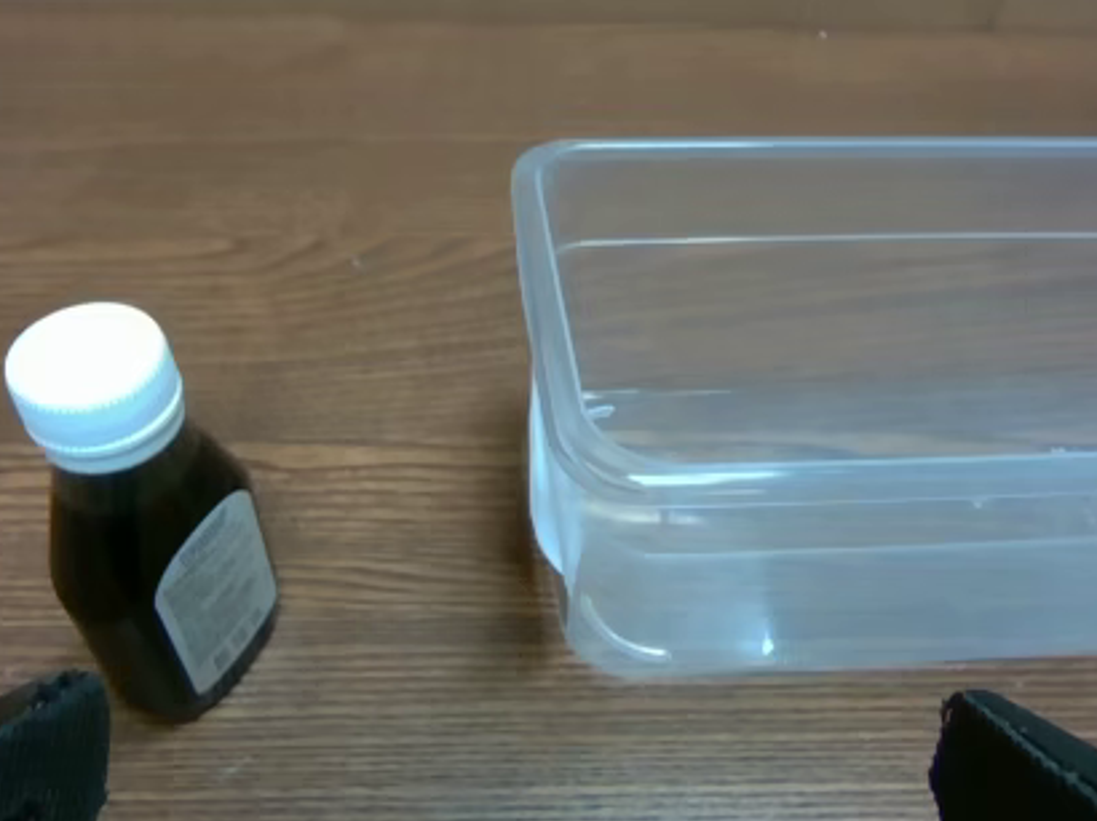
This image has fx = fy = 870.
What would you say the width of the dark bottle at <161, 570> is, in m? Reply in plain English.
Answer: Width-wise, the dark bottle at <161, 570> comes in at 0.043 m.
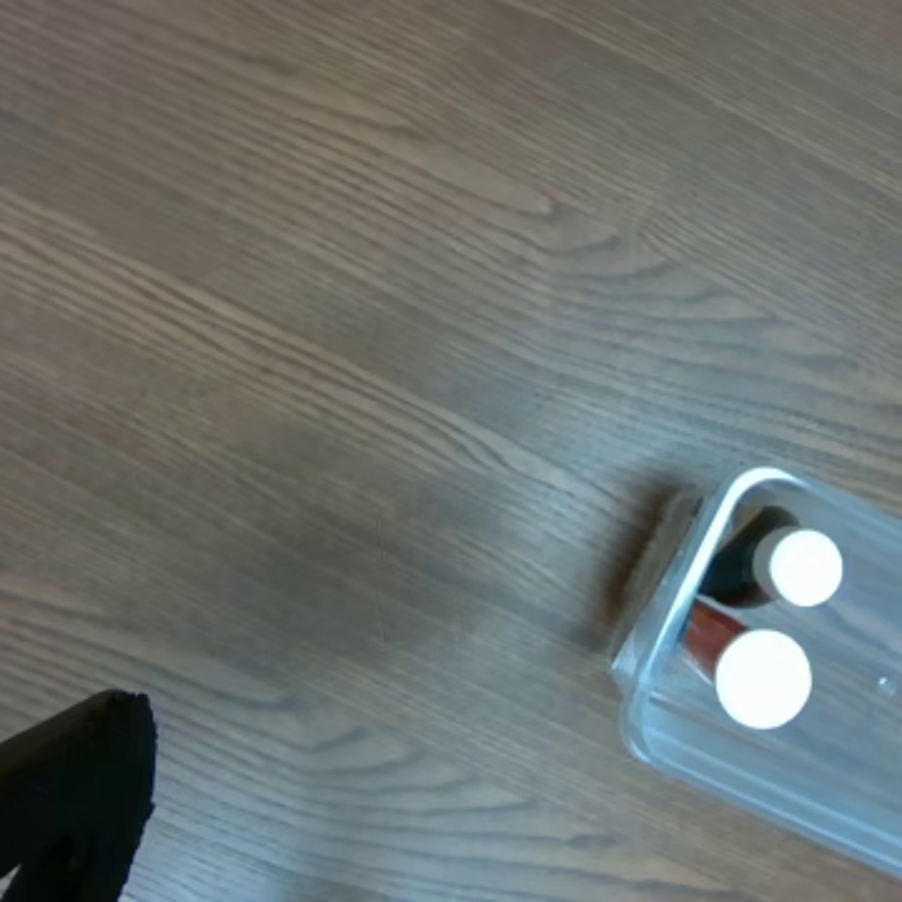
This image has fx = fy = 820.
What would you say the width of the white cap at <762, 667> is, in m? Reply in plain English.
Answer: Width-wise, the white cap at <762, 667> comes in at 0.034 m.
